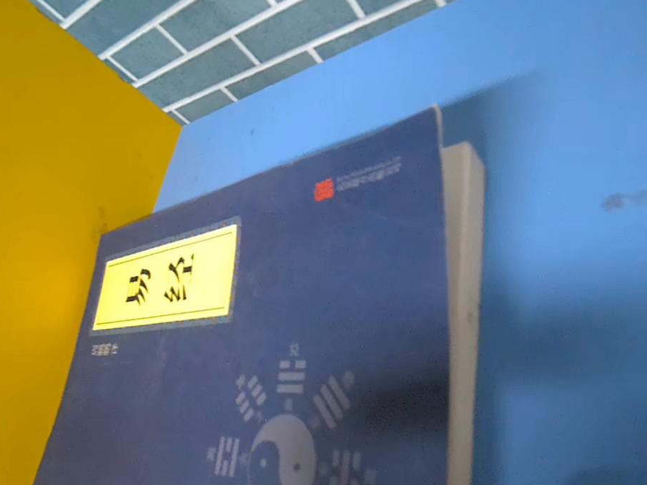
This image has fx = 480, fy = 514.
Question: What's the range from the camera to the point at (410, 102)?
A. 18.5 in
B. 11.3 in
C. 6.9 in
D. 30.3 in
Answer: C

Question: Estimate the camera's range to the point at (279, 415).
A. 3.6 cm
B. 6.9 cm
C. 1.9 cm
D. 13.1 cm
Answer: D

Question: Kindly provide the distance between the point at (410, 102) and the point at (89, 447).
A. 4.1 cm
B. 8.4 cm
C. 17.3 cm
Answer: C

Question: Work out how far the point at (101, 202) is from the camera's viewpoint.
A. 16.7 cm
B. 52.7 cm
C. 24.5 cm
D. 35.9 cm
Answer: C

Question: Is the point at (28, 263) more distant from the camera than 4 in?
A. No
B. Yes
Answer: B

